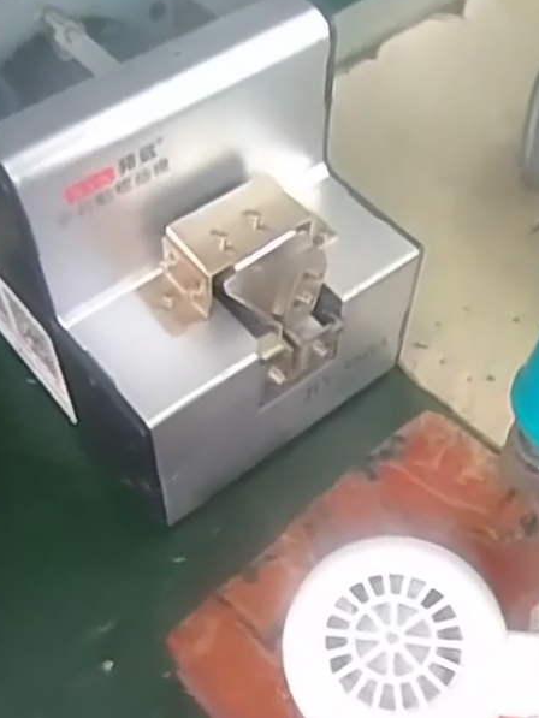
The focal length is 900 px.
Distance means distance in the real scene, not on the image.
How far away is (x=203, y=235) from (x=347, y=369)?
0.090m

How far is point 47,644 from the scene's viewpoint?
323mm

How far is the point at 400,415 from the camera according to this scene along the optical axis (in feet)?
1.239

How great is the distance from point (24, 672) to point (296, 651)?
13.1 centimetres

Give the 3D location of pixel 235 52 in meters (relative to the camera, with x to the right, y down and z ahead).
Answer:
(-0.011, -0.099, 0.290)

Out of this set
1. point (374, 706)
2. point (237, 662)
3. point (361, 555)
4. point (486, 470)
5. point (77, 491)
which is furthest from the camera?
point (77, 491)

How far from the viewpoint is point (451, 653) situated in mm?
225

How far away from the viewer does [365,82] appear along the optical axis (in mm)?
499

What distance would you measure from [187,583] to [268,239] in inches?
5.27

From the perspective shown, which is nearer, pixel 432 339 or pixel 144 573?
pixel 144 573

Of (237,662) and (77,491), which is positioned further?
(77,491)

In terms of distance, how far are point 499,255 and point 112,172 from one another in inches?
8.77

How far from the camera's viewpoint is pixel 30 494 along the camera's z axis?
14.25 inches

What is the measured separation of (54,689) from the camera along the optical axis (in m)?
0.314

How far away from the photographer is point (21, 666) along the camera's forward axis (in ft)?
1.045

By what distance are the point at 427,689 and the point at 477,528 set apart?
0.092 meters

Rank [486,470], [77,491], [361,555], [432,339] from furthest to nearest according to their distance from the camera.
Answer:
1. [432,339]
2. [77,491]
3. [486,470]
4. [361,555]

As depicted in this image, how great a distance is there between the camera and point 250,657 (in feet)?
0.923

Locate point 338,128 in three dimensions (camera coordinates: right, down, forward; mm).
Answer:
(36, -120, 467)

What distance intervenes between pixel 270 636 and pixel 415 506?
0.222 feet

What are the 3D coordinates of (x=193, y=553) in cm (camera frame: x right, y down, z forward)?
(-2.9, 7.5, 34.5)

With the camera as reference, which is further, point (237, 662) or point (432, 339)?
point (432, 339)

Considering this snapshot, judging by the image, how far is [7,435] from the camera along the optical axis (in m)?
0.377
